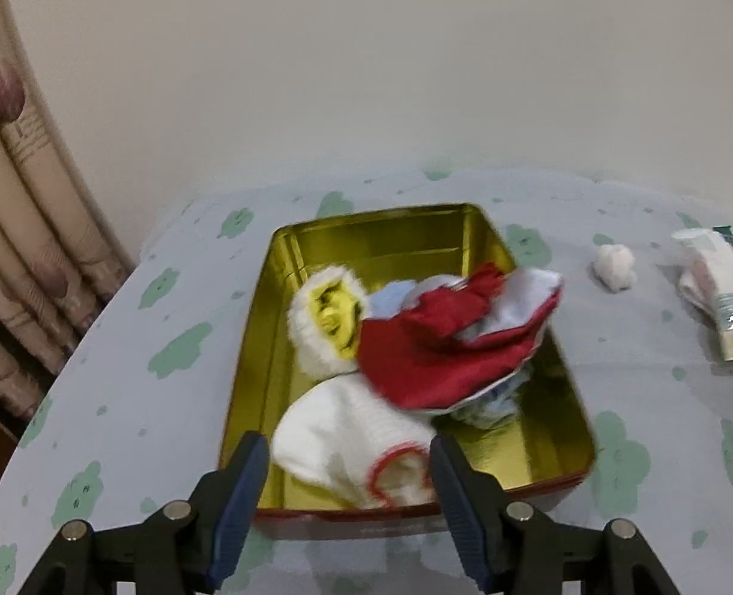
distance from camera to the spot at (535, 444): 7.1 in
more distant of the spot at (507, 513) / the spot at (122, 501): The spot at (122, 501)
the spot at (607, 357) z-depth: 8.7 in
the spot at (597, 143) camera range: 15.0 in
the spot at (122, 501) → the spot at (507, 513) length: 9.2 in
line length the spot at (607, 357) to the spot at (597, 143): 12.5 in
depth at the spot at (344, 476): 6.2 in
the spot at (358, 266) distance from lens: 12.9 in
